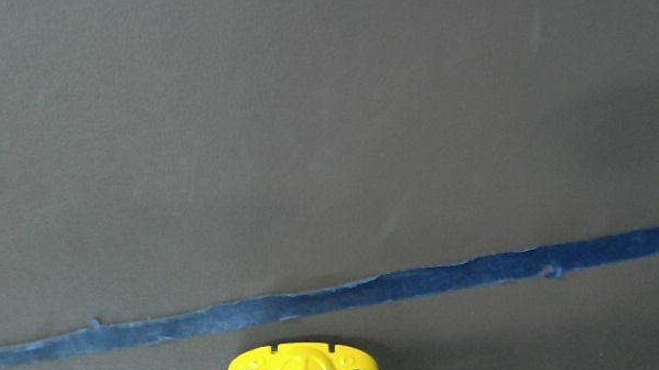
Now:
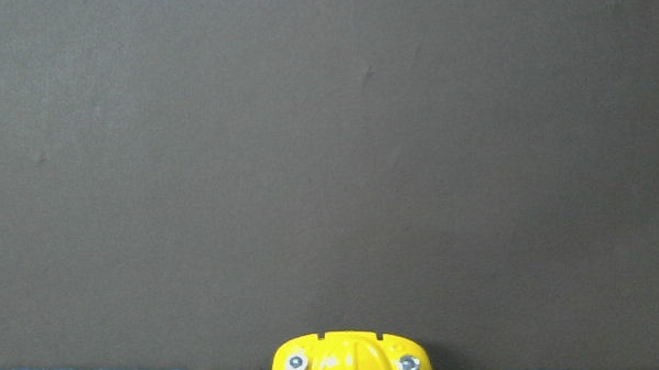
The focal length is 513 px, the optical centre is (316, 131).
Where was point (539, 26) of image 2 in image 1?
out of view
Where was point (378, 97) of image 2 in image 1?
[6, 28]
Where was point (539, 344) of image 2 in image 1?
[243, 271]
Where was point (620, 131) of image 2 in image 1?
[304, 26]
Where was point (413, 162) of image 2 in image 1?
[69, 103]
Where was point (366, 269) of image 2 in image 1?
[47, 230]
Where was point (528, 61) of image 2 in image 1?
out of view
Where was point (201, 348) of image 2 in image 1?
out of view
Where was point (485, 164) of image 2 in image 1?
[152, 92]
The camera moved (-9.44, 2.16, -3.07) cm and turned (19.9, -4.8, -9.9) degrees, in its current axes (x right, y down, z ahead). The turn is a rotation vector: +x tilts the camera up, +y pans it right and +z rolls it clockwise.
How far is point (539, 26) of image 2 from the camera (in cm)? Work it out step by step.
In image 1: out of view, so can't triangulate
Estimated depth: about 18.2 cm
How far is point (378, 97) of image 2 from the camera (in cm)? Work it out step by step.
In image 1: (6, 28)
Lens distortion: small
With the camera's turn undone = (6, 28) rotated by (-19.9, 4.8, 9.9) degrees = (74, 163)
Shift in x = 74 - 378 = -304 px
Pixels from centre = 74 - 316 = -242 px
Depth = (focal length * move right - pixels from centre * move ahead) / shift = (513 * (-9.44) - (-242) * (-3.07)) / (-304) = (-4842.72 - 742.94) / (-304) = -5585.66 / (-304) = 18.4 cm
